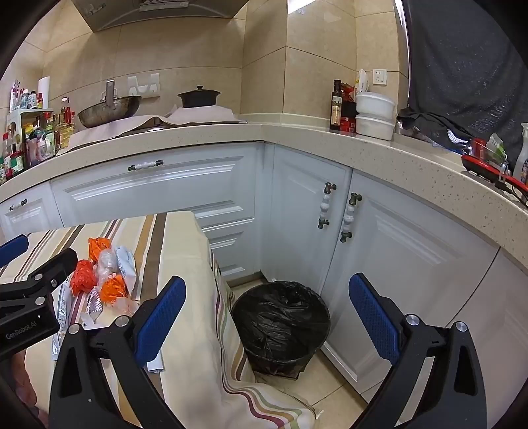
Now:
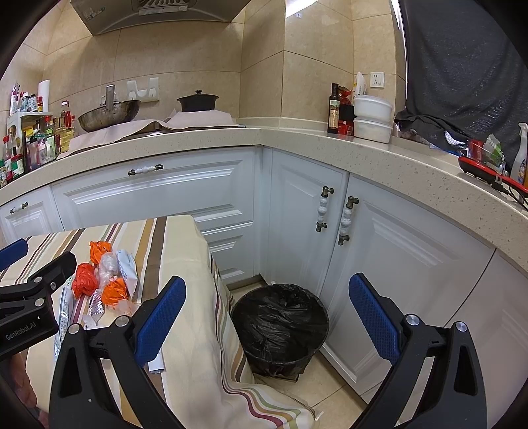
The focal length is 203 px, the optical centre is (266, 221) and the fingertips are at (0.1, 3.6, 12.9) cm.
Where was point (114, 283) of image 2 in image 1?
[112, 280]
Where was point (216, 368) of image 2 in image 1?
[216, 367]
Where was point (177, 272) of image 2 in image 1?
[177, 271]
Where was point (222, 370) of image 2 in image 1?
[222, 369]
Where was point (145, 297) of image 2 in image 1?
[145, 296]
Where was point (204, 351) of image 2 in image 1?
[203, 350]
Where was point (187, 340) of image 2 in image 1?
[187, 339]
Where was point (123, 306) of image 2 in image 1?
[121, 304]
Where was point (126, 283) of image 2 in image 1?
[125, 281]
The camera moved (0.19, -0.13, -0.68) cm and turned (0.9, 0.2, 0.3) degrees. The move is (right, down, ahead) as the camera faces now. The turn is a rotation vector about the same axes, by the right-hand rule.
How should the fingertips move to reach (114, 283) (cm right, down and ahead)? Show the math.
Match in image 1: (112, 280)
Lens distortion: too large to triangulate
Estimated depth ≈ 23.9 cm
Right of the camera ≈ -23.8 cm
Down from the camera ≈ 9.6 cm
From the fingertips = (right, down, depth) - fingertips = (-23.8, 9.6, 23.9) - (0.1, 3.6, 12.9) = (-23.9, 6.0, 11.0) cm
Is that point where the fingertips would close? no
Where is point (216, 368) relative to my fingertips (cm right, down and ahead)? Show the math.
Match in image 1: (216, 367)
Lens distortion: too large to triangulate
Estimated depth ≈ 19.2 cm
Right of the camera ≈ -6.0 cm
Down from the camera ≈ 17.6 cm
From the fingertips = (right, down, depth) - fingertips = (-6.0, 17.6, 19.2) - (0.1, 3.6, 12.9) = (-6.1, 14.0, 6.3) cm
Is that point where the fingertips would close? no
